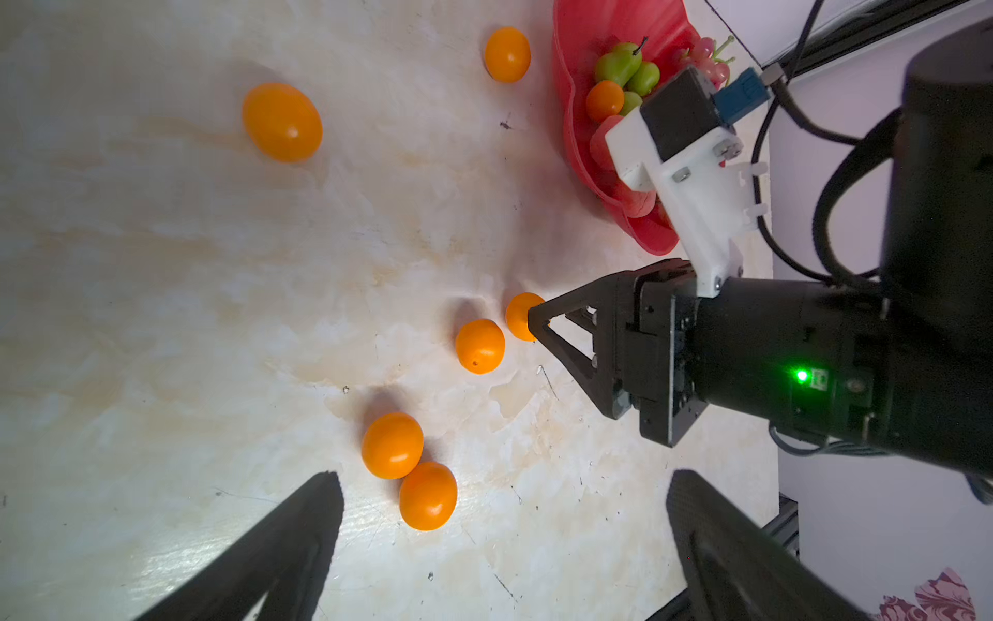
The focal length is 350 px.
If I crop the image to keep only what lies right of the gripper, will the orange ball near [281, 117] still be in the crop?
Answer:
no
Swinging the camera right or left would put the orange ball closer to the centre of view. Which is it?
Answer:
left
